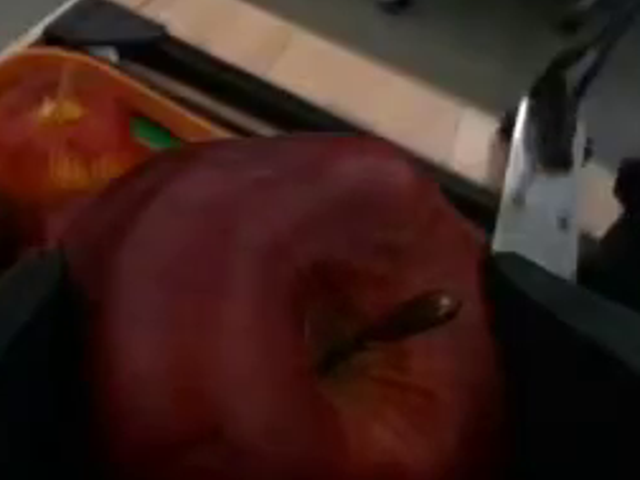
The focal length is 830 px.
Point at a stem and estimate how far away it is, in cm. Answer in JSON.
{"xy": [422, 313], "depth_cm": 9.6}
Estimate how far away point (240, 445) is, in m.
0.08
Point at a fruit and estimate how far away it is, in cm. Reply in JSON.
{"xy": [288, 463], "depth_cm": 8.3}
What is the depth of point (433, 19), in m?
2.52
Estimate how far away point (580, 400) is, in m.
0.08
